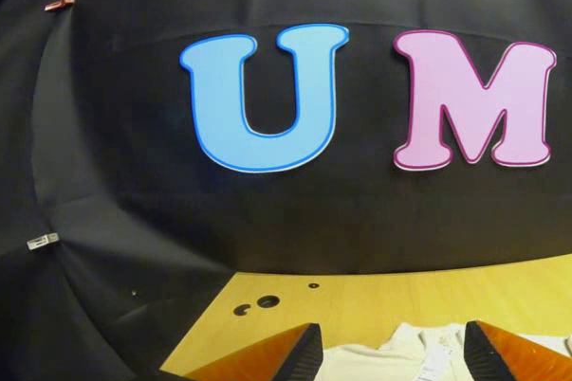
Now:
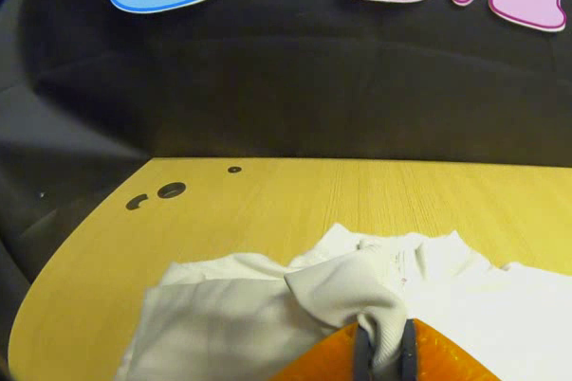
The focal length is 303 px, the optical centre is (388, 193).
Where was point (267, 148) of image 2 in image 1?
[337, 267]
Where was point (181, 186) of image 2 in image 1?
[275, 298]
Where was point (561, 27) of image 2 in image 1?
[546, 158]
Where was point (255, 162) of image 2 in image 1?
[328, 279]
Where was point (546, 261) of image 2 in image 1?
[545, 332]
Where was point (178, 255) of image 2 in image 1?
hidden
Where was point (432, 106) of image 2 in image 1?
[457, 232]
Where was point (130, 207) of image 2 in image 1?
[237, 313]
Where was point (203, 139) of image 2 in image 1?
[284, 260]
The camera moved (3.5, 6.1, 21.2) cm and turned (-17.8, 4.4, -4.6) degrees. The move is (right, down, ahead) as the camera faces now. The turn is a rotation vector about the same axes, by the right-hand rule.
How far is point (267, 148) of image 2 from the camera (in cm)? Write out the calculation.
Same point in image 1: (337, 267)
Lens distortion: too large to triangulate
Estimated depth: about 52.6 cm
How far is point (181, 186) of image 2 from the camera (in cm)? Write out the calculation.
Same point in image 1: (275, 298)
Lens distortion: too large to triangulate
Estimated depth: about 43.9 cm
